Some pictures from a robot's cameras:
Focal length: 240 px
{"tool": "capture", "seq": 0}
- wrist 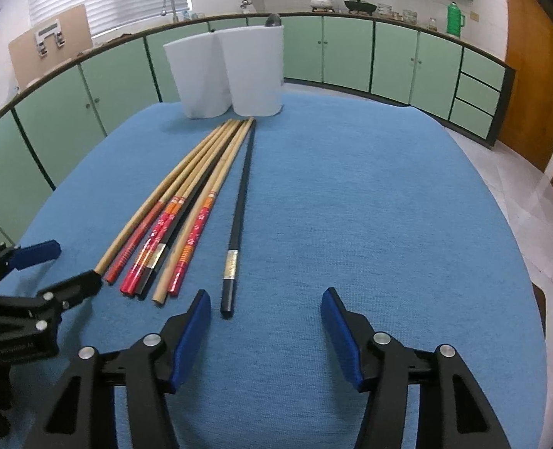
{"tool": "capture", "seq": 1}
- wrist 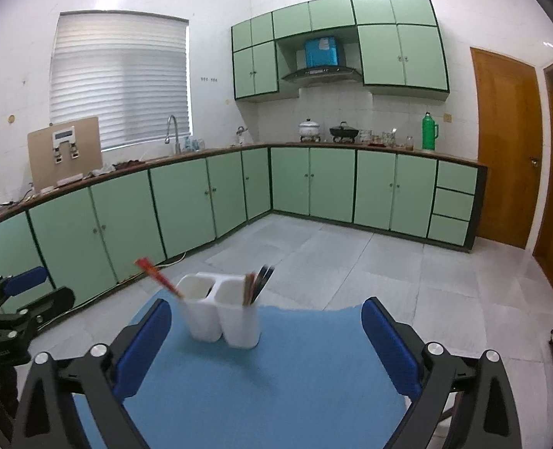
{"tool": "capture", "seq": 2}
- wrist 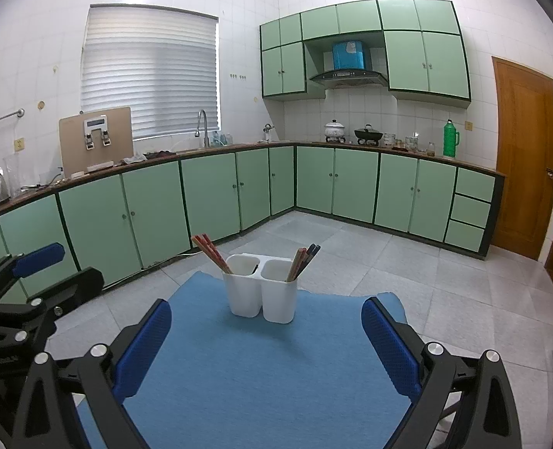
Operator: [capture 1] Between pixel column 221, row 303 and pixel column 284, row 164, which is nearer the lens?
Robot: Pixel column 221, row 303
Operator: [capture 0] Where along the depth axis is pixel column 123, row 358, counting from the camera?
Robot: Around 58 mm
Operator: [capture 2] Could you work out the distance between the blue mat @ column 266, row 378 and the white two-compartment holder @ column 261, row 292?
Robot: Around 168 mm
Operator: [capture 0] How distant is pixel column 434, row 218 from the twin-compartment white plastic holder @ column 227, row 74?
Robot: Around 270 mm
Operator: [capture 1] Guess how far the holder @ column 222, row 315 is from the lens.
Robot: Around 365 mm
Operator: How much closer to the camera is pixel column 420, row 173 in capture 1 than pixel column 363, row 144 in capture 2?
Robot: 576 mm
